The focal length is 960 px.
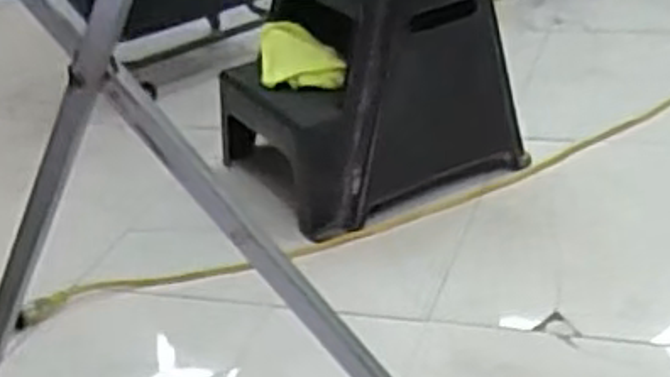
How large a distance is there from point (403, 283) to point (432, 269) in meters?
0.053

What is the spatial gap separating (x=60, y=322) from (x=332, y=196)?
48.3 cm

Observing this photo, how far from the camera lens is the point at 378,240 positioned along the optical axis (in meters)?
1.596

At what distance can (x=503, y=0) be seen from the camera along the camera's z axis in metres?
2.601

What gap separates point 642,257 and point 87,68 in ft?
3.132

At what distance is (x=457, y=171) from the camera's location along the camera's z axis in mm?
1678

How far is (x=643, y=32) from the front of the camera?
2246 mm

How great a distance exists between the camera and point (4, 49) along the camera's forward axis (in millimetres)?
2385

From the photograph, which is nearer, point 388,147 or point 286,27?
point 388,147

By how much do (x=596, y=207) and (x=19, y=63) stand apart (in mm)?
1501

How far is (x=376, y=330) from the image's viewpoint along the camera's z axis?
4.254 ft

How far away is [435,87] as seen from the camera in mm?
1600

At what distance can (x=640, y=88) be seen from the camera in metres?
1.995

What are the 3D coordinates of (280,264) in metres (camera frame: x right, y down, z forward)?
(-0.058, 0.081, 1.026)

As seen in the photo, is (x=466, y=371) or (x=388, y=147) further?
(x=388, y=147)

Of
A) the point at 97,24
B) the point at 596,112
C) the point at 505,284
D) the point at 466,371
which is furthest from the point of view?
the point at 596,112

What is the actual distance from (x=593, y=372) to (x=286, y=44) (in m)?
0.873

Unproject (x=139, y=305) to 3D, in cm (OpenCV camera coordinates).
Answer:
(-30.7, 18.3, 152.4)

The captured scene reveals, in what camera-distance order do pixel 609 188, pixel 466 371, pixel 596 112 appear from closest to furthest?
1. pixel 466 371
2. pixel 609 188
3. pixel 596 112

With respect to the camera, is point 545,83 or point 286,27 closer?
point 286,27

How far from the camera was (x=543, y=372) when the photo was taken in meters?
1.234

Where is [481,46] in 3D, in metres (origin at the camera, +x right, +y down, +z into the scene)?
(0.253, -0.246, 1.662)

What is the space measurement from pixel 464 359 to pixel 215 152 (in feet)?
2.828
